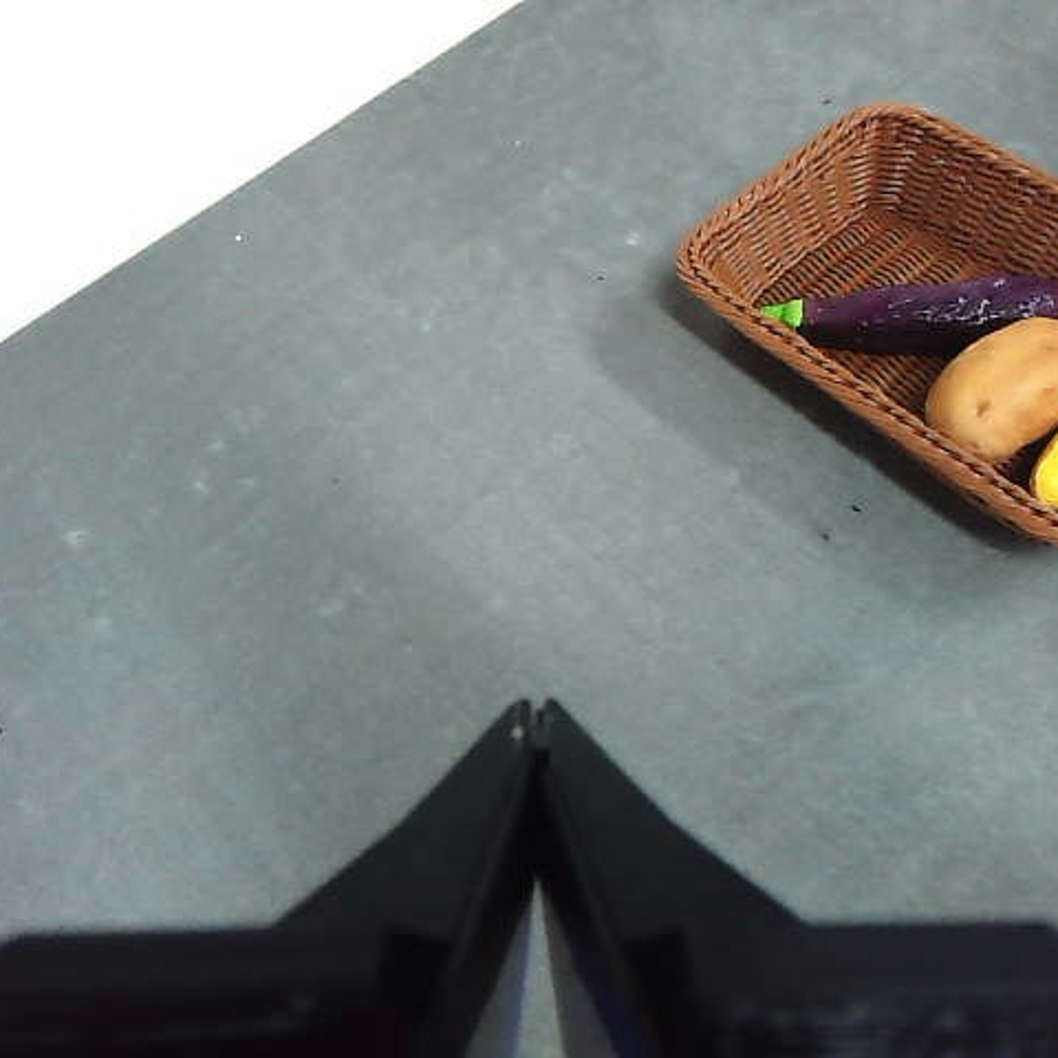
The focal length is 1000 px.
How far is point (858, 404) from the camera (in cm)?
53.0
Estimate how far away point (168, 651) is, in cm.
58.2
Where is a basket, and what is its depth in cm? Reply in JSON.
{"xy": [898, 197], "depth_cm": 65.4}
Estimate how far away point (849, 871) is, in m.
0.462
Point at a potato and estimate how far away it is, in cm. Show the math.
Pixel: (1019, 380)
Edges: (975, 344), (1054, 424)
Span in the image = sqrt((1054 - 975)**2 + (424 - 344)**2) = 112 px
Actual span ~ 5.7 cm
Distance from the camera = focal length * actual span / span in the image = 1000 * 5.7 / 112 = 50.9 cm
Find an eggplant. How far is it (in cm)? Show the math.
Pixel: (911, 318)
Edges: (917, 285), (923, 351)
Span in the image = sqrt((923 - 917)**2 + (351 - 285)**2) = 66 px
Actual span ~ 3.7 cm
Distance from the camera = focal length * actual span / span in the image = 1000 * 3.7 / 66 = 56.1 cm
